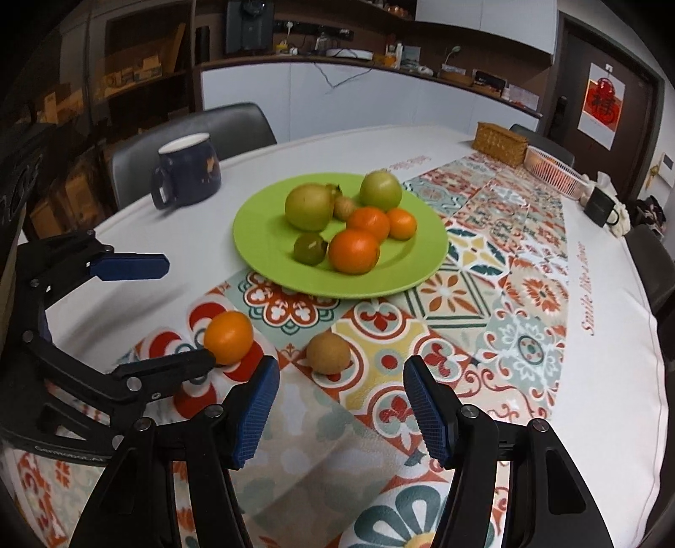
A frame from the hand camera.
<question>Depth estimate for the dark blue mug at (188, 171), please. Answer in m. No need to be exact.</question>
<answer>0.27 m</answer>
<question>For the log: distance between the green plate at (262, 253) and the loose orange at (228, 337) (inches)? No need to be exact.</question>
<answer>4 in</answer>
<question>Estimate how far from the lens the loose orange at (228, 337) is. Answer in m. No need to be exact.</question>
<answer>0.15 m</answer>
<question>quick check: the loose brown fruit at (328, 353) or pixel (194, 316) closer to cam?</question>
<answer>the loose brown fruit at (328, 353)</answer>
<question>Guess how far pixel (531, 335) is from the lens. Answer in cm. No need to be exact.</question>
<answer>19 cm</answer>
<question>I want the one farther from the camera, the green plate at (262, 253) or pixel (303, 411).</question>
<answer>the green plate at (262, 253)</answer>
